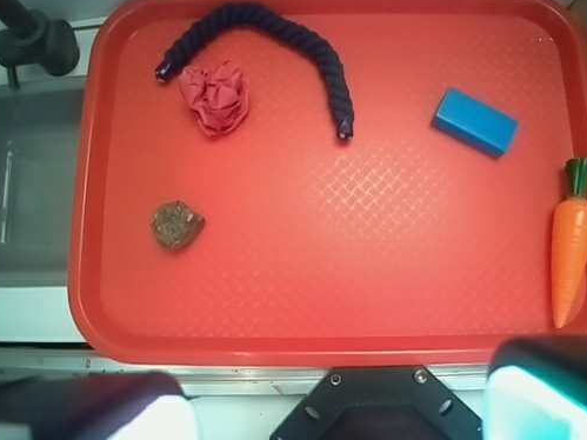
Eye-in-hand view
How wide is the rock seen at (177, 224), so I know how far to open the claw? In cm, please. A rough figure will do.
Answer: 3 cm
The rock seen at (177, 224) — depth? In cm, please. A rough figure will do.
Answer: 27 cm
